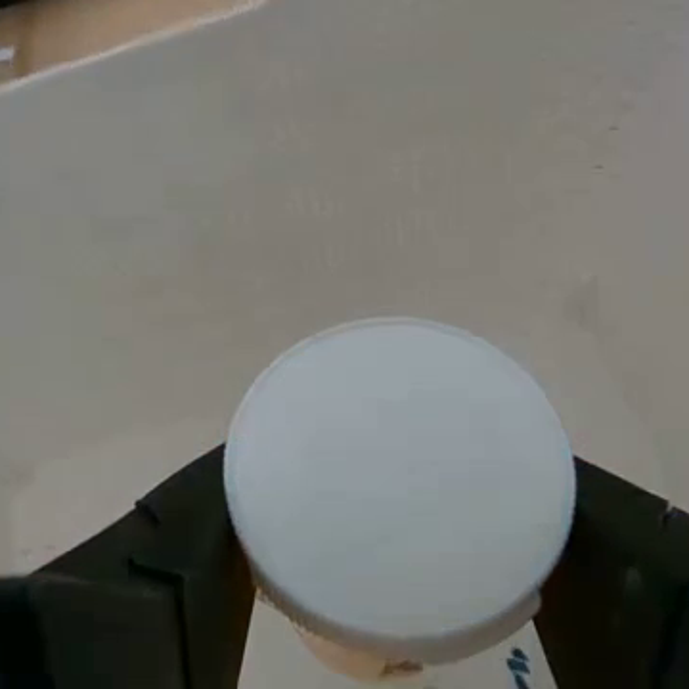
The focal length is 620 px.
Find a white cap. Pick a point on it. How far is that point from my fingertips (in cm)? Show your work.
Where the fingertips would meet: pixel (379, 454), depth ~ 10.9 cm
White cap: pixel (402, 467), depth ~ 7.7 cm
Forward = object depth - fingertip depth = 7.7 - 10.9 = -3.2 cm
Right of the fingertips ~ 0.0 cm
Down from the fingertips ~ -0.4 cm
Straight-line distance = sqrt(forward**2 + right**2 + down**2) = sqrt((-3.2)**2 + 0.0**2 + (-0.4)**2) = 3.2 cm
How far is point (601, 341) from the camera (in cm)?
23.8
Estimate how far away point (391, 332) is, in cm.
8.7
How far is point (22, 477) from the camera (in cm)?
25.9
